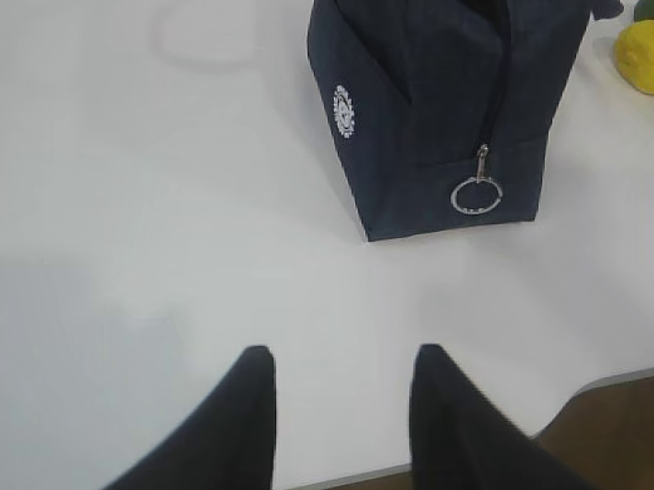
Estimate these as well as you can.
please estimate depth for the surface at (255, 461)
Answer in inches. 3.8 inches
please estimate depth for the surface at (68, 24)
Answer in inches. 22.4 inches
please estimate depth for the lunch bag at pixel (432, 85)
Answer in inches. 12.5 inches
